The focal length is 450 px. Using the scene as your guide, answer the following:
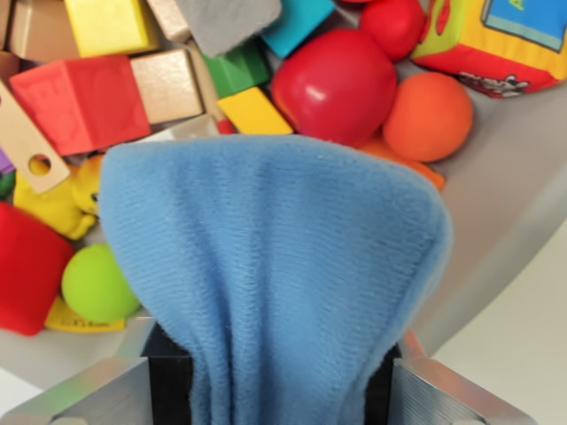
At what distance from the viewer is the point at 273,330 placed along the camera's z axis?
3.49 inches

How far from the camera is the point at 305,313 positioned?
86 millimetres

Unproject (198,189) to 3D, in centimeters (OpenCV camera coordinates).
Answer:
(-1.6, -0.5, 8.2)

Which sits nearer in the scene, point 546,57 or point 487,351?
point 546,57

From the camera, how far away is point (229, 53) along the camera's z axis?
0.980 feet

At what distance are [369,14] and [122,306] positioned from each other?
0.270 m

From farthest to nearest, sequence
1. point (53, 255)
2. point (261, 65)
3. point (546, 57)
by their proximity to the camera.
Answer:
1. point (53, 255)
2. point (261, 65)
3. point (546, 57)

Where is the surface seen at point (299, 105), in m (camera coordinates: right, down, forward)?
(0.006, -0.069, 0.285)

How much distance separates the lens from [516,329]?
15.77 inches

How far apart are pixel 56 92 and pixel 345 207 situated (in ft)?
0.861

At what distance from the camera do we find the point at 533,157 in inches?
10.69

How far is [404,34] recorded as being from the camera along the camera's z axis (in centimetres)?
29.0

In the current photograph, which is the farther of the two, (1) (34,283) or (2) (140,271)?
(1) (34,283)

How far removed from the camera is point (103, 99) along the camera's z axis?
0.293 m

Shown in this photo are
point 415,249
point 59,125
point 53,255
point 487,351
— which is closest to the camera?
point 415,249

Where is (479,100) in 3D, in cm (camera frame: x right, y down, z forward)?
(14.0, -8.3, 33.2)

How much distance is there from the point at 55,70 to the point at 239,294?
24.9cm

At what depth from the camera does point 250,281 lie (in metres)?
0.085

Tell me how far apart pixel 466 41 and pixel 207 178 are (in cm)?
23.1

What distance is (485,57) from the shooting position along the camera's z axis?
26.4 cm

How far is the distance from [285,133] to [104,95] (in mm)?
121

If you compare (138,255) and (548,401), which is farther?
(548,401)

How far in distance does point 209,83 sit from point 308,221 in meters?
0.267
